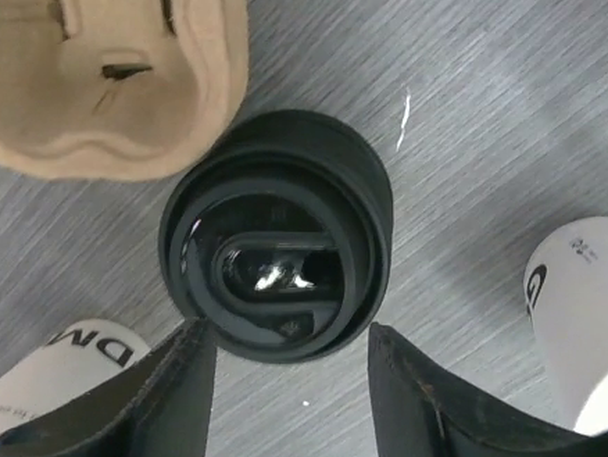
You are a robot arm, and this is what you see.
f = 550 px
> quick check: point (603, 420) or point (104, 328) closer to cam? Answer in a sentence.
I'd say point (603, 420).
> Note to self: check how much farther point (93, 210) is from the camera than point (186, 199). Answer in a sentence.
It's 7.1 centimetres farther away.
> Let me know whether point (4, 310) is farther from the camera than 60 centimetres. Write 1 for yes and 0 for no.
0
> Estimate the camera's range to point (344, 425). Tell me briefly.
Close to 29.8 centimetres.
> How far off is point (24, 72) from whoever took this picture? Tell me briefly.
Roughly 20.2 centimetres from the viewpoint.
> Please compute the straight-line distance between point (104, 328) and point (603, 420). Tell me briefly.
Around 22.9 centimetres.
